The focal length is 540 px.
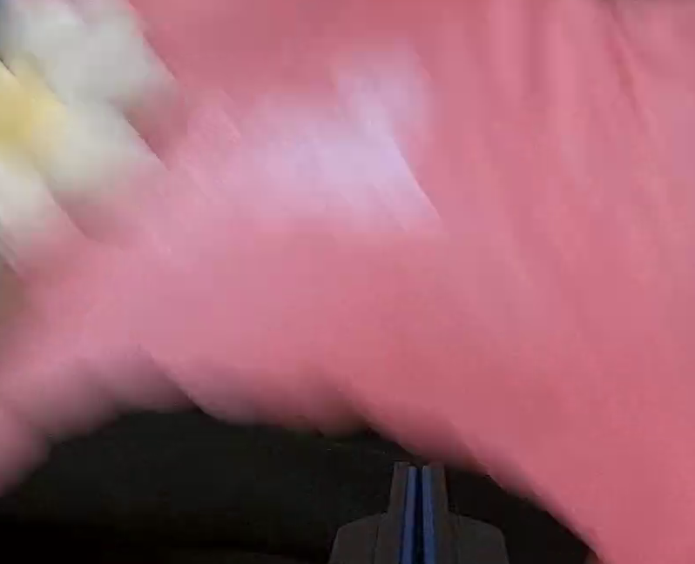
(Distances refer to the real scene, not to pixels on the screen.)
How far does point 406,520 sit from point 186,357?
0.30m

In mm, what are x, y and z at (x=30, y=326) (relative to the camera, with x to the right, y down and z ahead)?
(-336, 38, 494)

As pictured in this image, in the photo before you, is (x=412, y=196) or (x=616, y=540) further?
(x=412, y=196)

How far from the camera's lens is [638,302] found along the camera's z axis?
0.32m

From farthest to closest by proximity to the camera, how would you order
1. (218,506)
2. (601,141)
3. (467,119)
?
(467,119) → (601,141) → (218,506)

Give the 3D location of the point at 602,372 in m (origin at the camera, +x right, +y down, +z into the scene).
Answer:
(0.153, 0.053, 0.294)

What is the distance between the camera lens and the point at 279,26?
27.41 inches

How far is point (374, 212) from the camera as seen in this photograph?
1.536ft

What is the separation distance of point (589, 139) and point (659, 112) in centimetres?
7.4

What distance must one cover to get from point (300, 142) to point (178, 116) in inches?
10.19

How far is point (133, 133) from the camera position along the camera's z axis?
743 millimetres

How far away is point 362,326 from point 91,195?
537 mm

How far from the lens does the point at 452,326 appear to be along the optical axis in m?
0.34

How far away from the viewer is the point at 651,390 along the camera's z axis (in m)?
0.28

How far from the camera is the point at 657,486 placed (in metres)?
0.23

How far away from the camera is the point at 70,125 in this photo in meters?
0.73

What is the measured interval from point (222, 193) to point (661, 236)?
0.44m

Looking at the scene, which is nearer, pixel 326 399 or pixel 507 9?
pixel 326 399

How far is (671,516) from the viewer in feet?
0.71

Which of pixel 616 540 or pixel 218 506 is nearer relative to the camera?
pixel 616 540

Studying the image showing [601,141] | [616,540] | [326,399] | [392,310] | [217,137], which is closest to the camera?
[616,540]

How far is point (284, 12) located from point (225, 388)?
571 mm

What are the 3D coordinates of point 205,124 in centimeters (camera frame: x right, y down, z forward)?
(-20.8, -22.7, 73.1)
